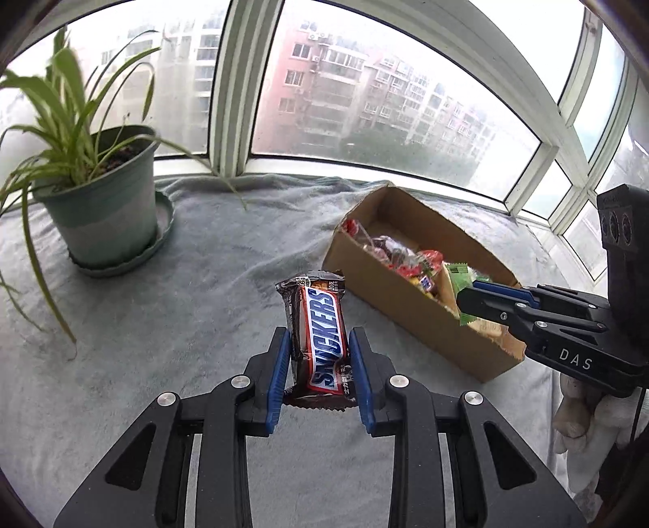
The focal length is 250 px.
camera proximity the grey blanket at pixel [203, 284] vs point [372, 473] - Point [372, 473]
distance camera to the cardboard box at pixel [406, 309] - 23.3 centimeters
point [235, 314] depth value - 21.5 centimeters
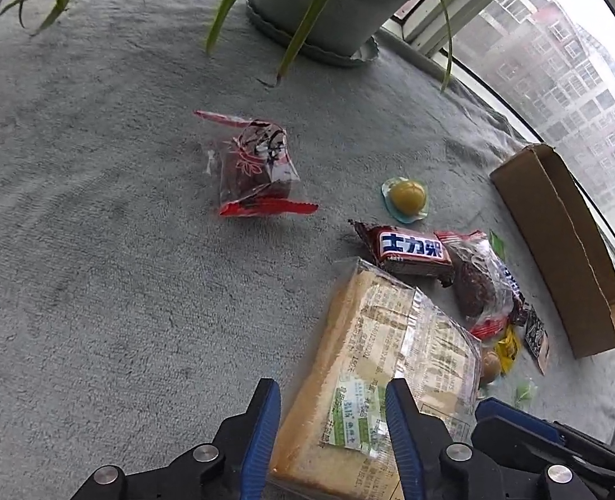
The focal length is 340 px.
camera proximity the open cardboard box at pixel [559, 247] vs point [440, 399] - Point [440, 399]
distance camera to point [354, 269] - 16.7 centimeters
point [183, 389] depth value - 12.6 centimeters
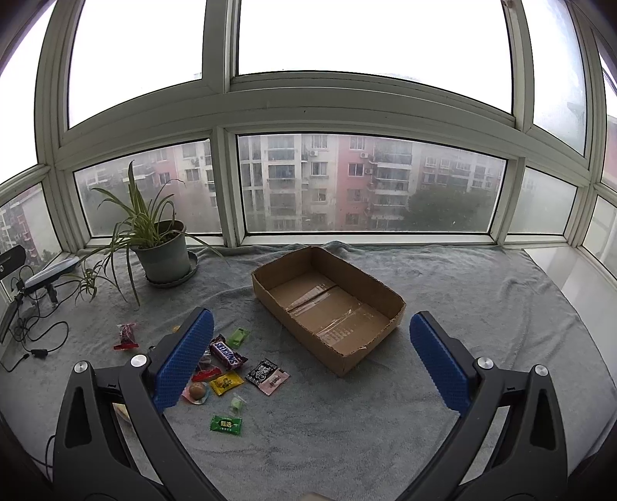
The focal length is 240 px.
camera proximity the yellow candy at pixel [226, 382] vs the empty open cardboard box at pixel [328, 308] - The yellow candy
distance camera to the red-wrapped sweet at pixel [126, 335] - 31.6 centimeters
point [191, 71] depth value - 40.3 centimeters
